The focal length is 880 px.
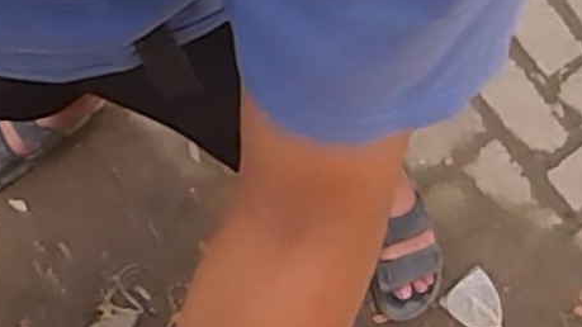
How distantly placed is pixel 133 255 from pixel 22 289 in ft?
0.631

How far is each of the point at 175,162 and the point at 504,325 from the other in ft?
2.034

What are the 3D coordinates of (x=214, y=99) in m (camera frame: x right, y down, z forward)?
(-0.070, -0.059, 0.818)

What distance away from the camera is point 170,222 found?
150.0 centimetres

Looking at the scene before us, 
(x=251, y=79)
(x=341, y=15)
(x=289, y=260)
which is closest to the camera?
(x=341, y=15)

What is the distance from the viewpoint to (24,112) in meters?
0.975

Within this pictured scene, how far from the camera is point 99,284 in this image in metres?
1.484

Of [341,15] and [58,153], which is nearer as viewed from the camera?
[341,15]

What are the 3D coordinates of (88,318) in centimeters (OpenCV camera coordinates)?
(-33.5, 25.7, 146.5)

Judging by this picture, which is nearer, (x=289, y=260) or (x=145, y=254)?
(x=289, y=260)

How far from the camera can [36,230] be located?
4.976ft

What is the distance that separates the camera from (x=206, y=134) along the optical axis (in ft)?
2.718

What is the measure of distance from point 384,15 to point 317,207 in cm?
14.3

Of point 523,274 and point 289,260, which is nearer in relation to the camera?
point 289,260

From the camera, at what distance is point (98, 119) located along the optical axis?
5.147 ft

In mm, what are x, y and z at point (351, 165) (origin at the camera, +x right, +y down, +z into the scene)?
(28, 1, 406)

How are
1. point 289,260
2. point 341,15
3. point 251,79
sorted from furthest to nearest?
point 289,260 > point 251,79 > point 341,15

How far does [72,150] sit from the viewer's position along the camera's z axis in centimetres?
155.3

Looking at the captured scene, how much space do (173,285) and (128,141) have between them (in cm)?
26.8

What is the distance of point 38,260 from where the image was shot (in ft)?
4.931

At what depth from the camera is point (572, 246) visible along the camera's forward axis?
1.455 meters

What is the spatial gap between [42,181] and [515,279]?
0.823 metres

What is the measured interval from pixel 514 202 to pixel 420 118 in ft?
3.839
